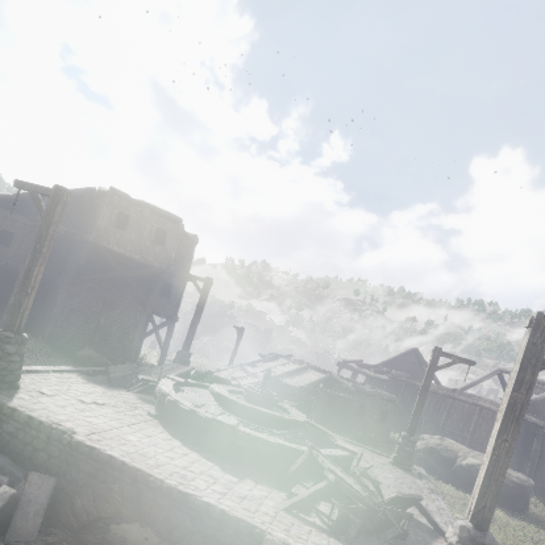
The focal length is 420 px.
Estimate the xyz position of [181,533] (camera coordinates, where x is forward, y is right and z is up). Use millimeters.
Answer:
(6490, -1533, -4385)

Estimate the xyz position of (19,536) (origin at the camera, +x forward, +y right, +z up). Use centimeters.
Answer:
(624, -423, -441)

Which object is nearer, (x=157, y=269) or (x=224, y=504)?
(x=224, y=504)

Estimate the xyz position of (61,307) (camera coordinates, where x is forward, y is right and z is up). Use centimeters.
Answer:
(2313, -1216, -206)

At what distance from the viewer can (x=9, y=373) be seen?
896 centimetres

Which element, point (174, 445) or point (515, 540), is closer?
point (174, 445)

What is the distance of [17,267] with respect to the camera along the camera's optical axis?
24.0 m

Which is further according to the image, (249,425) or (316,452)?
(249,425)

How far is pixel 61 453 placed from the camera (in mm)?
7252

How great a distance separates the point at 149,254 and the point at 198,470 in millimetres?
17722

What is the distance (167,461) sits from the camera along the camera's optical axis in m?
8.01

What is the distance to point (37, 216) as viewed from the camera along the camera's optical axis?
24.1m

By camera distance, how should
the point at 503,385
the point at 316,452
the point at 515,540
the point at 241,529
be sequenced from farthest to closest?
1. the point at 503,385
2. the point at 515,540
3. the point at 316,452
4. the point at 241,529

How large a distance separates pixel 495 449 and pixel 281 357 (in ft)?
93.2

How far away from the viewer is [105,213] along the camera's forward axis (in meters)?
22.7

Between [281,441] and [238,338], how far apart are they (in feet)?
82.2

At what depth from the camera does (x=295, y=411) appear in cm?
1321

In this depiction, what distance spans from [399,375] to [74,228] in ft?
97.2

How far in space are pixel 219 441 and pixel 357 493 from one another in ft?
10.7

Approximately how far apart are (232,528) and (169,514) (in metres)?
1.13

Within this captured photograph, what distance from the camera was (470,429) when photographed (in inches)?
1287

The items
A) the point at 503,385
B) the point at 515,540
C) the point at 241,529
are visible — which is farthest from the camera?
the point at 503,385

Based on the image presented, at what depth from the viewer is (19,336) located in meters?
9.17
